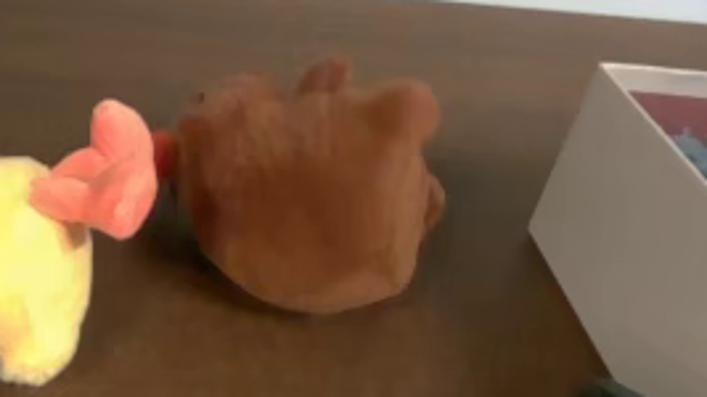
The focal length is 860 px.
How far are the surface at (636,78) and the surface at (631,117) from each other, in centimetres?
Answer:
They're about 3.6 centimetres apart.
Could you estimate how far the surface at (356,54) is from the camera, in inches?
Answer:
Close to 22.3 inches.
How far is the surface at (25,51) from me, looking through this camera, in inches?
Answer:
19.0 inches, roughly.
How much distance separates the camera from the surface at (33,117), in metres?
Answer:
Roughly 0.431 metres.
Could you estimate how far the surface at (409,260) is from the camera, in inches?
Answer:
About 14.0 inches.
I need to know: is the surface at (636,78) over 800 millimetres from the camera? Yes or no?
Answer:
No
